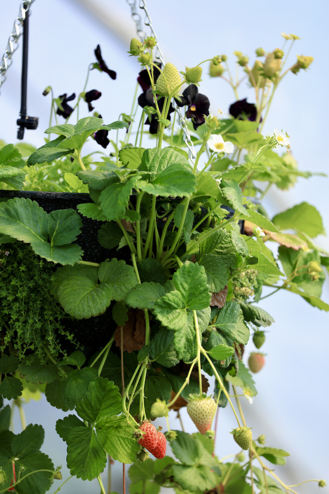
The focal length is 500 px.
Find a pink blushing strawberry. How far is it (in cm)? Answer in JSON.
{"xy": [148, 435], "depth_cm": 37.6}
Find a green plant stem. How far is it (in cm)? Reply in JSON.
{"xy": [198, 352], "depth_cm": 36.9}
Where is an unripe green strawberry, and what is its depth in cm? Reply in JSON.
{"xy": [201, 411], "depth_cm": 36.1}
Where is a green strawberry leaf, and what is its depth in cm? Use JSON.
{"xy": [85, 453], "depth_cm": 40.3}
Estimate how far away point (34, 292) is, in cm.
42.1
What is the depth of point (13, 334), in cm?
42.6
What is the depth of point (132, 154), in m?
0.430
